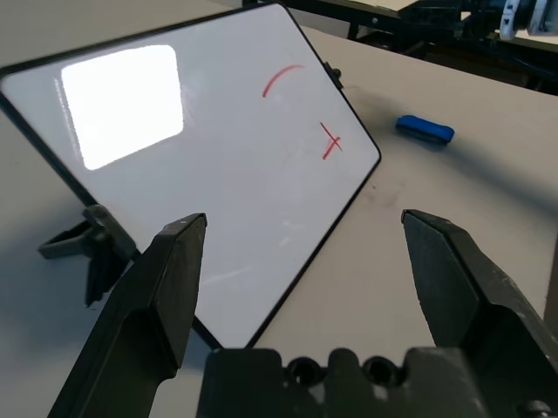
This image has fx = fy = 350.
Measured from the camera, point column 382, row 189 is 14.3 in away.
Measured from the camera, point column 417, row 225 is 4.4 in away.
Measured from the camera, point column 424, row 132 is 17.4 in away.
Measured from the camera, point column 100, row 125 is 8.2 in away.
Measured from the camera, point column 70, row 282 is 9.4 in away.
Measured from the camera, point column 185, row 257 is 4.0 in away.
